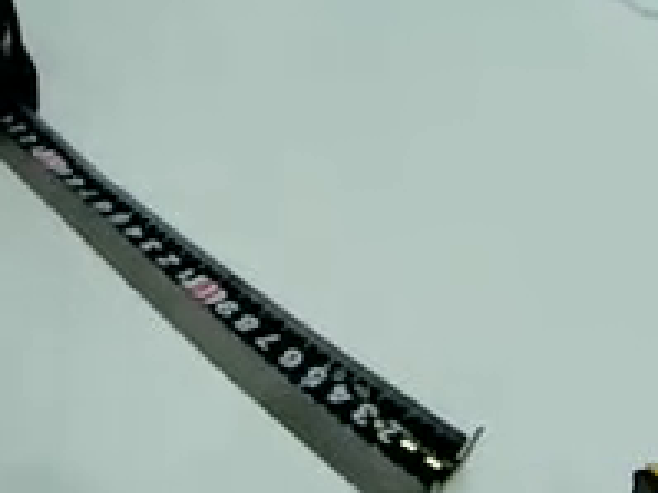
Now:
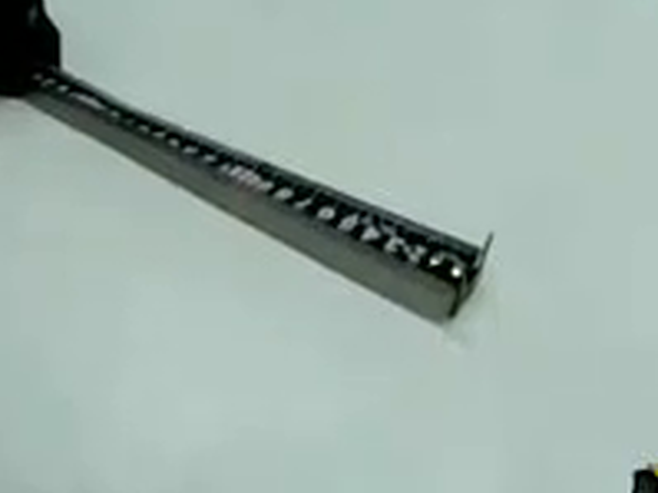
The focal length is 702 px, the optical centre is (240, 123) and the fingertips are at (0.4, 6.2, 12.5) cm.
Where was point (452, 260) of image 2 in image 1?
[429, 448]
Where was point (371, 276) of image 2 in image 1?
[332, 446]
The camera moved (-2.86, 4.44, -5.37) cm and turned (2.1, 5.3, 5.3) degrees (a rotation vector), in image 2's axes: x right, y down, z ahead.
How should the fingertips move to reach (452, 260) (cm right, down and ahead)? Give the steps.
In image 1: (429, 448)
Lens distortion: too large to triangulate
Estimated depth ~ 23.6 cm
Right of the camera ~ 7.5 cm
Down from the camera ~ 4.8 cm
Offset = (right, down, depth) - fingertips = (7.5, 4.8, 23.6) - (0.4, 6.2, 12.5) = (7.1, -1.4, 11.1) cm
Between the fingers? no
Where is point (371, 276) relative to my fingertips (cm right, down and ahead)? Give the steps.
In image 1: (332, 446)
Lens distortion: too large to triangulate
Estimated depth ~ 24.0 cm
Right of the camera ~ 4.6 cm
Down from the camera ~ 5.4 cm
Offset = (right, down, depth) - fingertips = (4.6, 5.4, 24.0) - (0.4, 6.2, 12.5) = (4.2, -0.8, 11.5) cm
Between the fingers? no
